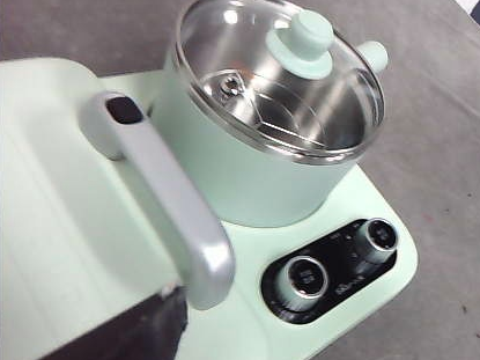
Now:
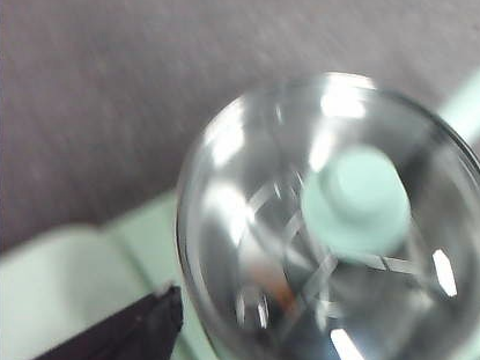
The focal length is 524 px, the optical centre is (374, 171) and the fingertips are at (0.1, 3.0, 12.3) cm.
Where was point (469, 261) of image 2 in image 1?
[359, 125]
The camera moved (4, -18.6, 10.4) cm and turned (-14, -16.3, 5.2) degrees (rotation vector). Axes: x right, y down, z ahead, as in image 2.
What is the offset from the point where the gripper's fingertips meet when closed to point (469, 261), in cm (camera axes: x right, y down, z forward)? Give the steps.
Match in image 1: (359, 125)
Lens distortion: small
Without the rotation = (359, 125) rotated by (14, 16.3, -5.2) degrees = (504, -20)
Parallax in y = -20 − 261 = -281 px
Pixels from centre = -20 − 171 = -191 px
Depth = (focal length × move down − pixels from centre × move ahead) / parallax = (524 × (-18.6) − (-191) × 10.4) / (-281) = (-9746.4 − (-1986.4)) / (-281) = -7760 / (-281) = 27.6 cm
Right of the camera = (x − centre x) × depth / focal length = (469 − 374) × 27.6 / 524 = 5.0 cm
Down from the camera = (y − centre y) × depth / focal length = (261 − 171) × 27.6 / 524 = 4.7 cm
Offset = (right, down, depth) − fingertips = (5.0, 4.7, 27.6) − (0.1, 3.0, 12.3) = (4.9, 1.7, 15.3) cm
Would closing now pinch that exact spot? no
